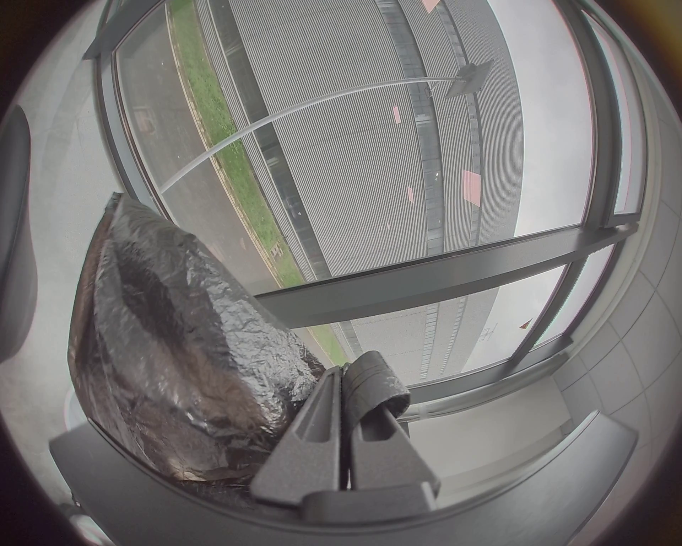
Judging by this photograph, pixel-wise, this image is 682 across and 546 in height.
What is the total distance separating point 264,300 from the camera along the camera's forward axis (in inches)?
30.01
